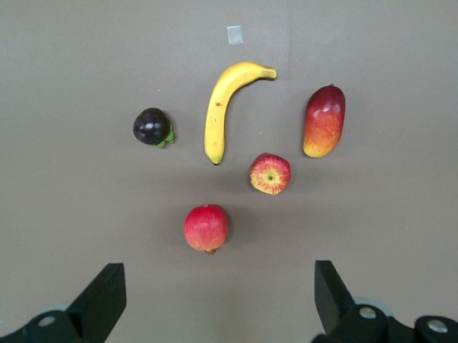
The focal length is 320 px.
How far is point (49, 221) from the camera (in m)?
0.61
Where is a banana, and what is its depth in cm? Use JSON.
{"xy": [241, 74], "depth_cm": 52.4}
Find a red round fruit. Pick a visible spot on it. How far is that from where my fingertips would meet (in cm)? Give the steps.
Where the fingertips would meet: pixel (222, 269), depth ≈ 16.4 cm
Red round fruit: pixel (205, 222), depth ≈ 53.8 cm
Ahead = object depth - fingertip depth = 53.8 - 16.4 = 37.4 cm
Right of the fingertips ≈ -5.2 cm
Down from the fingertips ≈ 6.3 cm
Distance = sqrt(ahead^2 + right^2 + down^2) = sqrt(37.4^2 + (-5.2)^2 + 6.3^2) = 38.3 cm
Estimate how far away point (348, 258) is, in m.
0.60
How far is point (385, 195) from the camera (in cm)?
58.0
